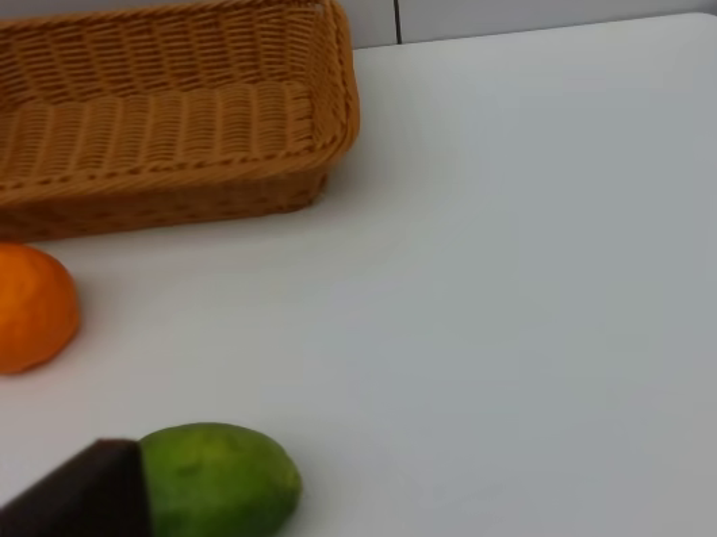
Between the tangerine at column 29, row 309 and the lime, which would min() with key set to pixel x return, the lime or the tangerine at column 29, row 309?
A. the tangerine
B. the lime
A.
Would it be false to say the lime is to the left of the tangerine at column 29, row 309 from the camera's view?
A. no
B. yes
B.
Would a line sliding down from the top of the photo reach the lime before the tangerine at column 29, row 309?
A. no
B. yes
A.
